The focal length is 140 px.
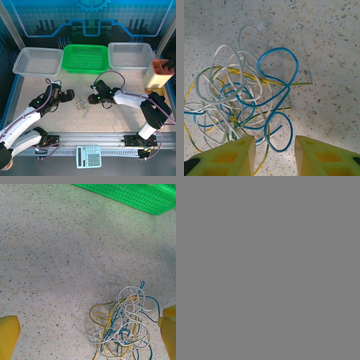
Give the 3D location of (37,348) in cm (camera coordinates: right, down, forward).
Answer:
(-7.2, 10.8, 20.0)

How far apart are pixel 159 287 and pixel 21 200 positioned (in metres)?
0.322

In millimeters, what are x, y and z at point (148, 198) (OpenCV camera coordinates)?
(125, -152, 292)

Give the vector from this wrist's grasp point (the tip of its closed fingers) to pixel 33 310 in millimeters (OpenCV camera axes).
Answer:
(-81, 23, 117)

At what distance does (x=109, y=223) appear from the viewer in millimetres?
305

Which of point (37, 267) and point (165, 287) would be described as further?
point (165, 287)

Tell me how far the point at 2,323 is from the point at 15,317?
13 mm

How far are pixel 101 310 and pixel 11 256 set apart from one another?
0.565 feet

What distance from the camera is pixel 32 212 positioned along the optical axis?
247 millimetres

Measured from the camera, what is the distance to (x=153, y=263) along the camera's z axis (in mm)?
325

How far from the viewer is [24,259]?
22.3 cm

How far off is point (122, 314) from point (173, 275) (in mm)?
179

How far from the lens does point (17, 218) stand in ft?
0.770

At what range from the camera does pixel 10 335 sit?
0.084 m

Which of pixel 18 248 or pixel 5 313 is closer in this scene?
pixel 5 313

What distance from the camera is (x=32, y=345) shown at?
0.199m

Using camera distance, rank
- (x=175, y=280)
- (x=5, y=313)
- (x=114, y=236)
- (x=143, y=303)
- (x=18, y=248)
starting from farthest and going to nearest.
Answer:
1. (x=175, y=280)
2. (x=114, y=236)
3. (x=143, y=303)
4. (x=18, y=248)
5. (x=5, y=313)

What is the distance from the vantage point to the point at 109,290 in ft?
0.870

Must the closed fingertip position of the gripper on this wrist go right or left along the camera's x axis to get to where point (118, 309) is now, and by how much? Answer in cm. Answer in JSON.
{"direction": "right", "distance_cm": 5.4}

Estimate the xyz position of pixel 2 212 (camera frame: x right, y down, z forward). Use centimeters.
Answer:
(-13.8, -9.7, 22.9)

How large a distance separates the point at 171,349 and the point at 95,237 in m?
0.233

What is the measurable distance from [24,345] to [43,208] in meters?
0.227

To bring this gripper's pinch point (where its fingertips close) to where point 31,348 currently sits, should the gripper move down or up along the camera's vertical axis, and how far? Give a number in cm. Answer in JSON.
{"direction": "down", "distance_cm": 7.3}

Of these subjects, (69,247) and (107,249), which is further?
(107,249)

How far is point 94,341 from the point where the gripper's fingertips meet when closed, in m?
0.161

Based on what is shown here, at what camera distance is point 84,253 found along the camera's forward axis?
265 millimetres

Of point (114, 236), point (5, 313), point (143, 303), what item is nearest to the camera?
point (5, 313)
